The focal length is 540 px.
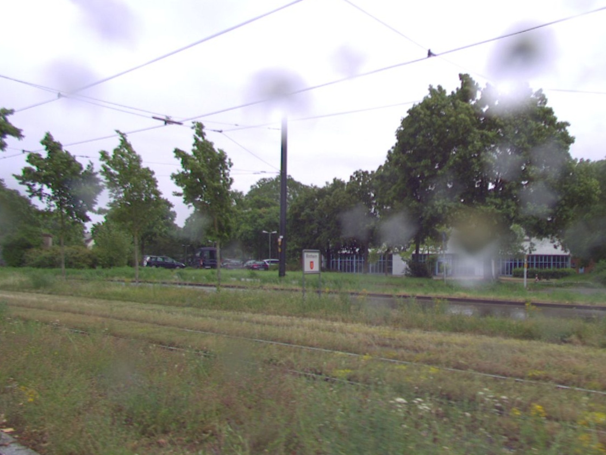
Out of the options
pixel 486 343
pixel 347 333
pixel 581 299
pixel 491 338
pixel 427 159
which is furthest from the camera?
pixel 427 159

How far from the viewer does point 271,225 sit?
7070 cm

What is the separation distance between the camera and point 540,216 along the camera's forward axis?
2748 cm

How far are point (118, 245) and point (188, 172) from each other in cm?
3006

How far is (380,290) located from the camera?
23629 millimetres

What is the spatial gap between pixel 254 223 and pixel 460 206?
4586 cm

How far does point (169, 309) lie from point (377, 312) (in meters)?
6.61

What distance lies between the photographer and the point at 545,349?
27.1 ft

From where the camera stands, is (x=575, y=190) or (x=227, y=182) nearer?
(x=227, y=182)

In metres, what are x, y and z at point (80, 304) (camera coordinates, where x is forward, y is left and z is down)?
(18.88, 7.18, 2.49)

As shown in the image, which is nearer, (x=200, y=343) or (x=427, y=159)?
(x=200, y=343)

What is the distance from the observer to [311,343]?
950cm

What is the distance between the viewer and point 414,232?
3647cm

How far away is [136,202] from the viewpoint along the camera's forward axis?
2434 centimetres

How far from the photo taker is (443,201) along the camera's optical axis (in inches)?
1184

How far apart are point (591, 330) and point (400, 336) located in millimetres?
3659

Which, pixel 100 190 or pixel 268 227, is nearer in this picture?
pixel 100 190

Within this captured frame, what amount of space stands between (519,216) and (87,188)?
71.8 feet

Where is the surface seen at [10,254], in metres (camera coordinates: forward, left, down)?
(52.19, 25.55, 2.45)

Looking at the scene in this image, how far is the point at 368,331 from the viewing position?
10.7m

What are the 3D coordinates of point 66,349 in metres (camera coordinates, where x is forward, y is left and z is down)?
(8.35, 3.39, 1.74)

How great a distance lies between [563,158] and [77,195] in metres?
25.3

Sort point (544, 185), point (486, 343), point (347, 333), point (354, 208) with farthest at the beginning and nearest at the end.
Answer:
point (354, 208) > point (544, 185) > point (347, 333) > point (486, 343)
